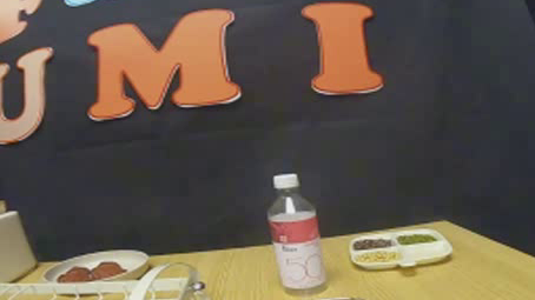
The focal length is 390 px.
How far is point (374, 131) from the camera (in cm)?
80.9
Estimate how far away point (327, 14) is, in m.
0.758
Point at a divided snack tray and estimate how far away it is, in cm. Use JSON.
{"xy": [393, 255], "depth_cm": 57.2}
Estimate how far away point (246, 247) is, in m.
0.828
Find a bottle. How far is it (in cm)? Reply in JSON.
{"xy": [294, 214], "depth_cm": 48.0}
